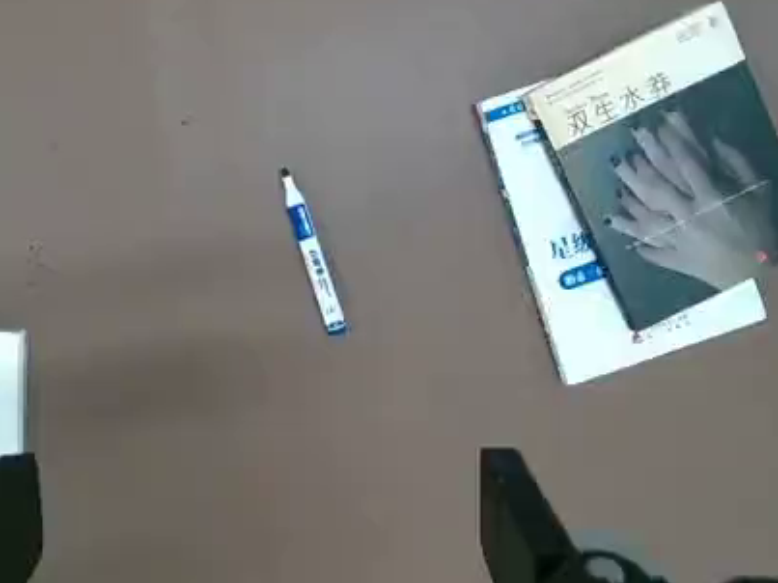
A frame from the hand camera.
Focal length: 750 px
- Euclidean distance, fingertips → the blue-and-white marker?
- Close to 43.0 cm.
